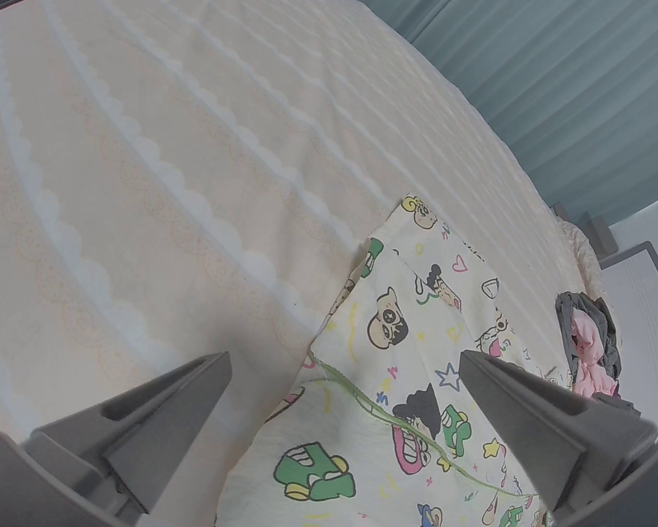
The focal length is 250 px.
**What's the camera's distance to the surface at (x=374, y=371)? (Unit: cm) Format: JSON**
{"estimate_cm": 17.1}

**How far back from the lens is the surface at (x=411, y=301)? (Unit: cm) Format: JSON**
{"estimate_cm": 20.5}

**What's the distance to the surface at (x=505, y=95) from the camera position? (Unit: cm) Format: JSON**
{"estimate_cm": 93.6}

